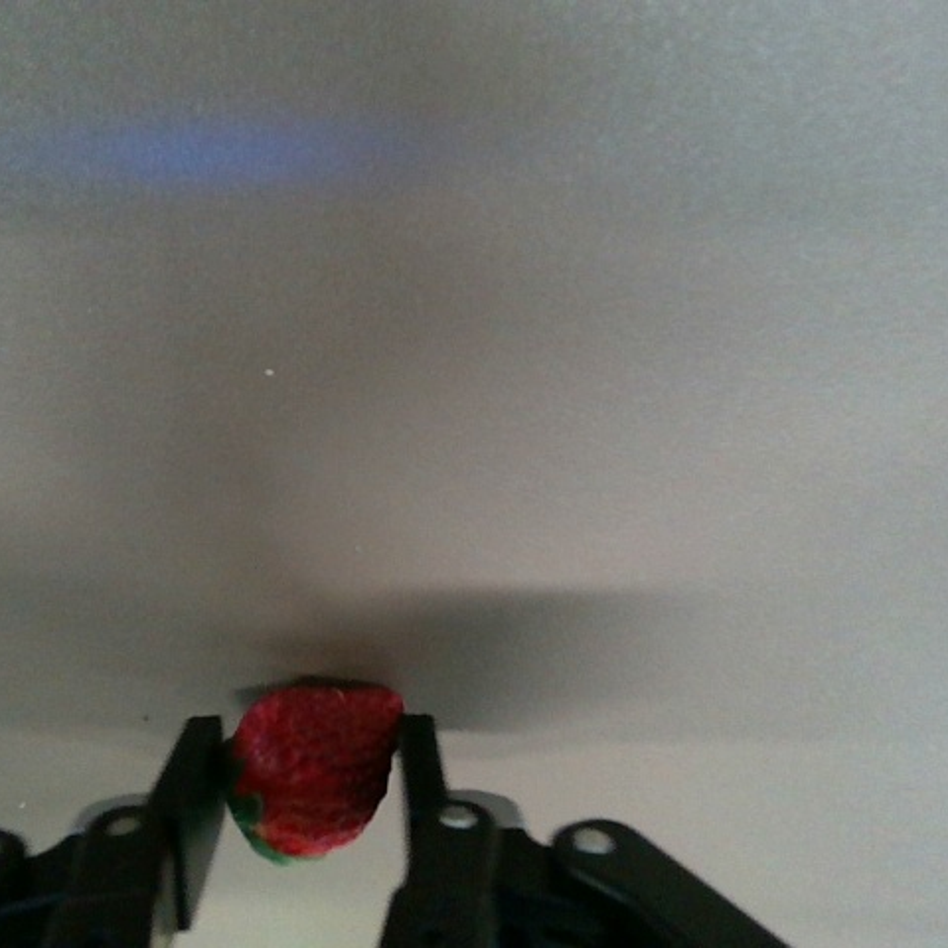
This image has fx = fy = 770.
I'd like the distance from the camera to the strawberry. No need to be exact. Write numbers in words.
six inches
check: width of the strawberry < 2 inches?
yes
